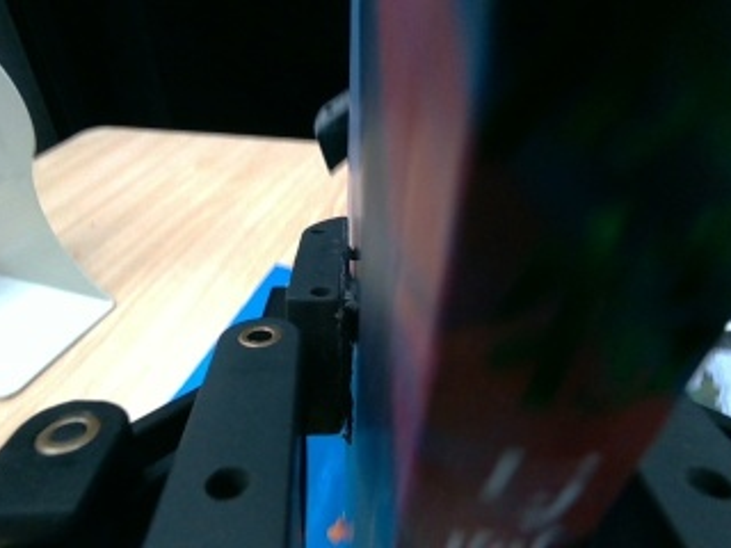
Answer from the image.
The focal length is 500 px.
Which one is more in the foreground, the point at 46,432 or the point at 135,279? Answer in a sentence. Of the point at 135,279 and the point at 46,432, the one nearer the lens is the point at 46,432.
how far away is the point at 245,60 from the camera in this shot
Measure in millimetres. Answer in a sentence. From the lens, the point at 245,60 is about 1103 millimetres away.
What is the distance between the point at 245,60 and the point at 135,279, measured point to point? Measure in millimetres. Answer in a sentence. The distance from the point at 245,60 to the point at 135,279 is 903 millimetres.
